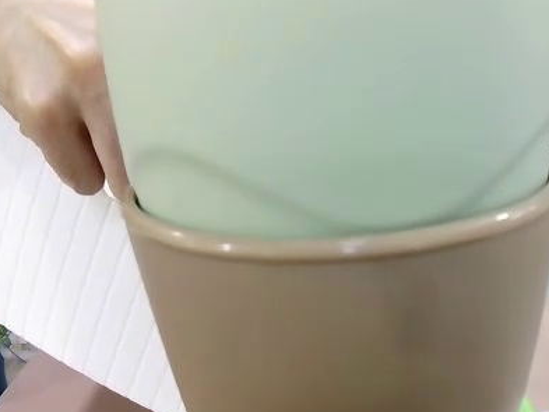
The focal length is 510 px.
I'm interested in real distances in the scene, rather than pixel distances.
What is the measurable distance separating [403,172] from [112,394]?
1.530 feet

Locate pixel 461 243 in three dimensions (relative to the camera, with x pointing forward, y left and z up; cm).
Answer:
(6.0, -2.3, -0.5)

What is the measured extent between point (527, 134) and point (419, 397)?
0.041 meters

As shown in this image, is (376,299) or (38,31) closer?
(376,299)

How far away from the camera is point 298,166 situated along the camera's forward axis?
0.060 m

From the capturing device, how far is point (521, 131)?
62 mm

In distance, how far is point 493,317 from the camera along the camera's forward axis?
0.067 m

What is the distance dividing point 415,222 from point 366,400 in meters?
0.027

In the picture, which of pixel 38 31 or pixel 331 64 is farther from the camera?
pixel 38 31

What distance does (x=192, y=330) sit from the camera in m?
0.073

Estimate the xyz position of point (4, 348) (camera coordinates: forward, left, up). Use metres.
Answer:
(2.102, 1.286, -0.655)

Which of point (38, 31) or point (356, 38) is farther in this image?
point (38, 31)

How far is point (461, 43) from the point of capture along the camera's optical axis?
5.5cm

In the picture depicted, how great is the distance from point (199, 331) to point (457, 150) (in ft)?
0.145

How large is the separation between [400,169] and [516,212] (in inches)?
0.70

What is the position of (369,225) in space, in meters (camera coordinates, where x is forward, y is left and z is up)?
(0.062, -0.012, -0.002)

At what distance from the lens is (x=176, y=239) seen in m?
0.067

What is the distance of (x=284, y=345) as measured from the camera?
67mm

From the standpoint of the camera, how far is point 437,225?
0.204 ft

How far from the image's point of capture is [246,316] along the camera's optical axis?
0.218 ft

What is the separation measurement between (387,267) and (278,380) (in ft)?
0.078
